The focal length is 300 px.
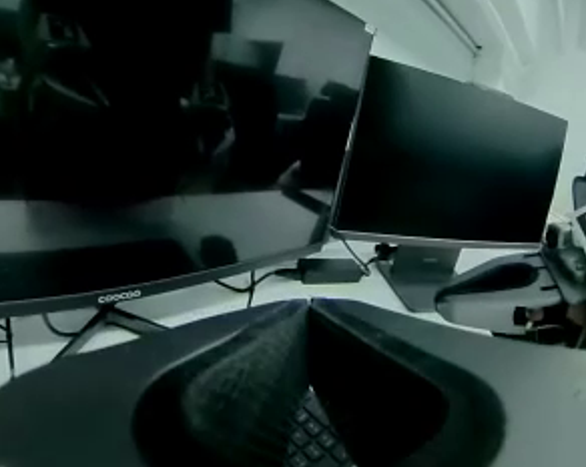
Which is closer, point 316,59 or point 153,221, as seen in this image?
point 153,221

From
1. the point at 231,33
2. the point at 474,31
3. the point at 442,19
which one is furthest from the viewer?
the point at 474,31

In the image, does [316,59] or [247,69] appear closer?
[247,69]

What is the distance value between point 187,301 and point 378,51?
109.9cm

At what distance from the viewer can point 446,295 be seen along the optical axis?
9.60 inches

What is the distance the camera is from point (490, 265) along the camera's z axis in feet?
0.856

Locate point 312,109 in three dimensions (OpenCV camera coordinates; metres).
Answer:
(0.024, -0.158, 0.361)

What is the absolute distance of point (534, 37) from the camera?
167.8 centimetres

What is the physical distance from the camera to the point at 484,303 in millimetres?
221

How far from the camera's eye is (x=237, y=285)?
0.552 metres

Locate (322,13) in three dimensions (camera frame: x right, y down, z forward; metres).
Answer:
(0.033, -0.261, 0.296)

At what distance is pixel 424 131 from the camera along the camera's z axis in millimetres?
483

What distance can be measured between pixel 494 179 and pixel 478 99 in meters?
0.172

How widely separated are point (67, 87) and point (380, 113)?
43.6cm

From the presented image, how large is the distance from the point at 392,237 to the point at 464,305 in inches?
13.11

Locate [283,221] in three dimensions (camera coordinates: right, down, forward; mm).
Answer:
(-13, -16, 424)

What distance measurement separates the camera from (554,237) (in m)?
0.223

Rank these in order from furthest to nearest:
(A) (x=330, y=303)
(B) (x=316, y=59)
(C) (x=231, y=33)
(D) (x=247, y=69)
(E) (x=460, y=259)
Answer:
(E) (x=460, y=259)
(B) (x=316, y=59)
(D) (x=247, y=69)
(C) (x=231, y=33)
(A) (x=330, y=303)

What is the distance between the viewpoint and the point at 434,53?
1291mm

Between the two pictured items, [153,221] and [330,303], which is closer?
[330,303]

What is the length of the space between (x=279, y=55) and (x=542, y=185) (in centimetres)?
66.2

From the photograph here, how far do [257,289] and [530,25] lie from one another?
8.507 feet

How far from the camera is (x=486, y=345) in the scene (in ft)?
0.228
